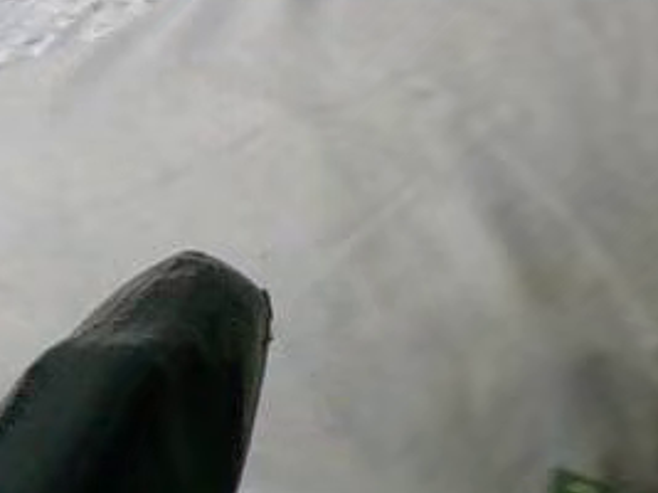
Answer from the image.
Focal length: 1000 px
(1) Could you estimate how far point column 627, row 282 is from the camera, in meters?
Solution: About 0.339 m
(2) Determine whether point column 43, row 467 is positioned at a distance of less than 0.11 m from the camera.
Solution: Yes
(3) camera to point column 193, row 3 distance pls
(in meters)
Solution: About 0.430 m
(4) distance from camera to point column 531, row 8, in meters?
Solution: About 0.425 m
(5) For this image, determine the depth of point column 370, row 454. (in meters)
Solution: About 0.293 m
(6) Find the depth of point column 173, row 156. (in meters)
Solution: About 0.353 m
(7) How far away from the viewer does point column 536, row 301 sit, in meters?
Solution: About 0.325 m
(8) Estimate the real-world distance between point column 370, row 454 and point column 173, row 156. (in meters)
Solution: About 0.125 m
